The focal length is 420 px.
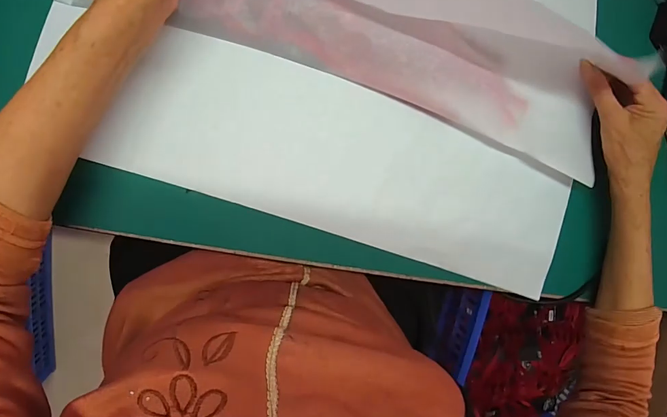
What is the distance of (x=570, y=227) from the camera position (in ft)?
1.091

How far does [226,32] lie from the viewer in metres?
0.263

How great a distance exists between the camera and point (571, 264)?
0.336m

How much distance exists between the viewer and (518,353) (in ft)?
2.667

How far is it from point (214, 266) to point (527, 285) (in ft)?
0.928

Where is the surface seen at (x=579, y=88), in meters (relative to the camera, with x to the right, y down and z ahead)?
(0.222, -0.107, 0.314)

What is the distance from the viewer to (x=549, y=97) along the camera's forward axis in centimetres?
31.0

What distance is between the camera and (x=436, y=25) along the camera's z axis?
0.937ft

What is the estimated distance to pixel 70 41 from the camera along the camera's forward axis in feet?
0.574

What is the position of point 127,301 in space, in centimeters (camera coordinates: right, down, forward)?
(-19.3, 8.7, 35.4)

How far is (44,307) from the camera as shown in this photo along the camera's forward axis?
3.128 feet

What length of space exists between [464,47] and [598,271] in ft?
0.807

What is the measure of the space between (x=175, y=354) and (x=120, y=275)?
1.044 feet

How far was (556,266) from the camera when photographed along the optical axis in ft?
1.093

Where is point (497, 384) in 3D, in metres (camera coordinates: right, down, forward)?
(0.369, 0.367, 0.802)
